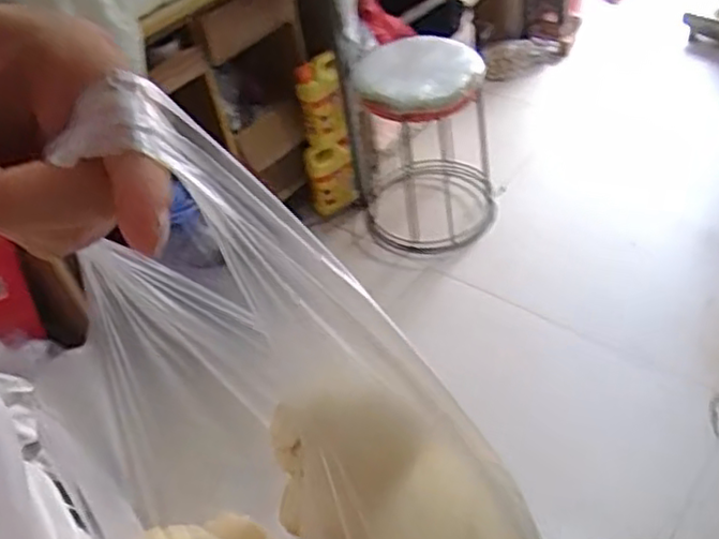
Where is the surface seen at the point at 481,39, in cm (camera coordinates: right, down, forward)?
(39.8, -74.0, 227.8)

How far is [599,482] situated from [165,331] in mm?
1416

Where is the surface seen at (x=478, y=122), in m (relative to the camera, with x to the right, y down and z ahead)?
(0.328, -0.399, 1.927)

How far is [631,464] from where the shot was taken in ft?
4.880

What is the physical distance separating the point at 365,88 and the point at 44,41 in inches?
57.68

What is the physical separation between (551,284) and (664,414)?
1.871 ft

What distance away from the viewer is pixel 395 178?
196.7cm

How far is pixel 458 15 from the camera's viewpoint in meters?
2.041

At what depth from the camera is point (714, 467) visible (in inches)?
54.24

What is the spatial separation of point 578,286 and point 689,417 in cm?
57.2

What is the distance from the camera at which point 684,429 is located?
1432 millimetres

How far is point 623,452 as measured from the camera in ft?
4.933

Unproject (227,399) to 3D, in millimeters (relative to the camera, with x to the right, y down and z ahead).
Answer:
(-66, 66, 372)

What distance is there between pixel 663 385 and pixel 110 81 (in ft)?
4.874

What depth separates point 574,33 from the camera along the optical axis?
2262 millimetres

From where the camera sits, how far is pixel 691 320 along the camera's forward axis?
5.787ft

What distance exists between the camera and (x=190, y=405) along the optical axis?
1.174 feet
